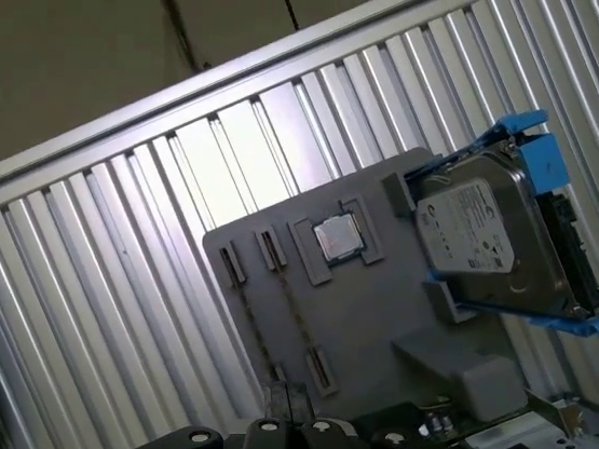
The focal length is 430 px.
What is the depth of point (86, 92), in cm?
109.5
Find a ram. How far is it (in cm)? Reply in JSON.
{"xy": [257, 322], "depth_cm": 36.0}
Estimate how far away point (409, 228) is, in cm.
35.7
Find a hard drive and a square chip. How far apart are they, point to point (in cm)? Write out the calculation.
Hard drive: pixel (488, 232), depth ~ 25.5 cm
Square chip: pixel (339, 239), depth ~ 34.7 cm
Gap across the image ~ 7.2 cm
Depth gap = 34.7 - 25.5 = 9.2 cm
Distance = sqrt(gap across the image**2 + depth gap**2) = sqrt(7.2**2 + 9.2**2) = 11.7 cm
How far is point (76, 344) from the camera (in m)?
0.369
